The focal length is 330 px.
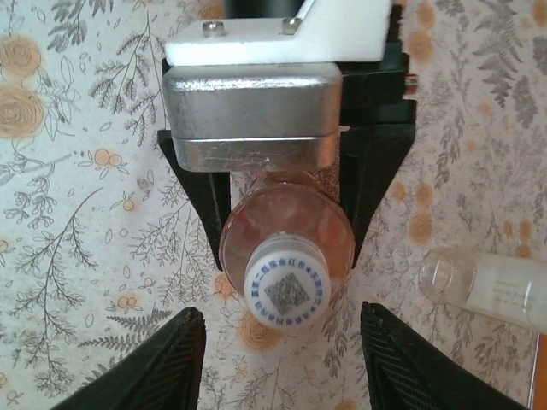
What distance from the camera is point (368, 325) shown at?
0.280 feet

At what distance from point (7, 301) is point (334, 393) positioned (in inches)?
12.00

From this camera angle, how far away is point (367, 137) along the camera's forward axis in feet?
0.443

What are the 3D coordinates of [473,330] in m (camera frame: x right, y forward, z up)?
(0.261, 0.431, -0.161)

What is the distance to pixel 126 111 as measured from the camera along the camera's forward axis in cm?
26.5

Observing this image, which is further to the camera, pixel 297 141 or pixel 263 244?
pixel 263 244

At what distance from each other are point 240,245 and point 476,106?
1.369ft

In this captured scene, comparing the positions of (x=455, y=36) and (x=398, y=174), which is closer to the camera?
(x=398, y=174)

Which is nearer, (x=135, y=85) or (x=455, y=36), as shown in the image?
(x=135, y=85)

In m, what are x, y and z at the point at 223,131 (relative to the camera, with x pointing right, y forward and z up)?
(-0.012, 0.078, 0.018)

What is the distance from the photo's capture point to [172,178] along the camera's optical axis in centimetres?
28.0

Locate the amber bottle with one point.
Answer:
(286, 231)

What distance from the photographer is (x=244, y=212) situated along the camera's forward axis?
155mm

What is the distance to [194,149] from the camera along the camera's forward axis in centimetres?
8.1

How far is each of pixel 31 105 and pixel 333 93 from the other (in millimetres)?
259

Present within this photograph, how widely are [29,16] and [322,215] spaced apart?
0.260 m

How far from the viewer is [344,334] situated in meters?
0.350

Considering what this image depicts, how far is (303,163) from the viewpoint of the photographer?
0.268 feet

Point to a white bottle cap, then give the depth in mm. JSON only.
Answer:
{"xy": [288, 293], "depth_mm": 110}
